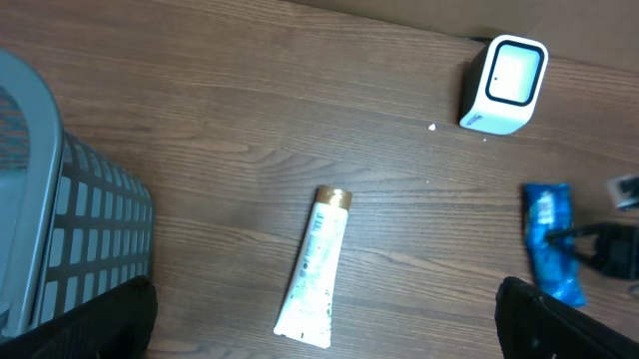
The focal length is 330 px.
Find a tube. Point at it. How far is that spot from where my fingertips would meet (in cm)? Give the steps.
Where the fingertips would meet: at (317, 295), depth ≈ 9.5 cm
Tube: at (303, 324), depth ≈ 43.3 cm
Ahead = object depth - fingertip depth = 43.3 - 9.5 = 33.8 cm
Right of the fingertips ≈ -2.3 cm
Down from the fingertips ≈ 15.9 cm
Straight-line distance = √(ahead² + right² + down²) = √(33.8² + (-2.3)² + 15.9²) = 37.4 cm
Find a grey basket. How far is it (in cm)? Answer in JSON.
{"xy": [76, 204], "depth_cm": 24.1}
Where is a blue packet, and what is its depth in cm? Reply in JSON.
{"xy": [549, 215], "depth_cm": 47.6}
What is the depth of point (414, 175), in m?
0.502
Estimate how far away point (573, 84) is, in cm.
55.2
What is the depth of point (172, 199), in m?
0.466
